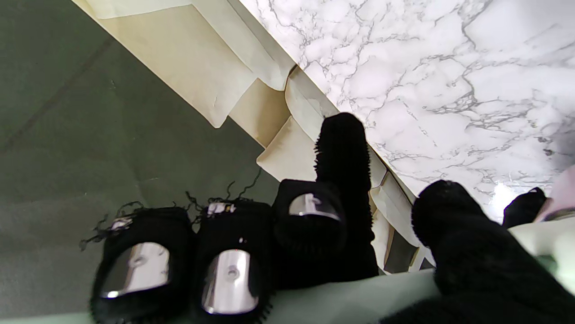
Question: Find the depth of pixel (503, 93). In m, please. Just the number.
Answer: 0.273

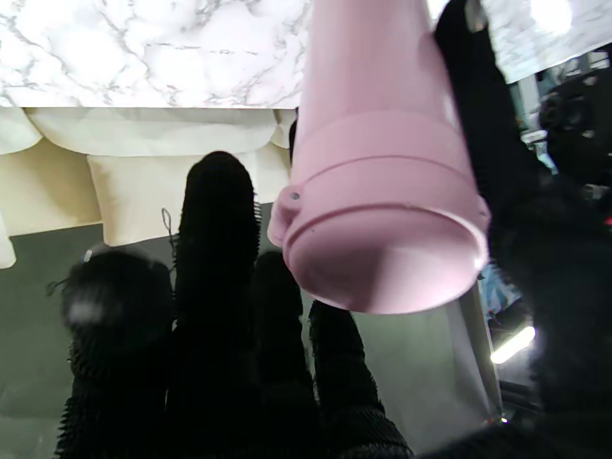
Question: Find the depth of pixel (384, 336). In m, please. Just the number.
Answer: 0.964

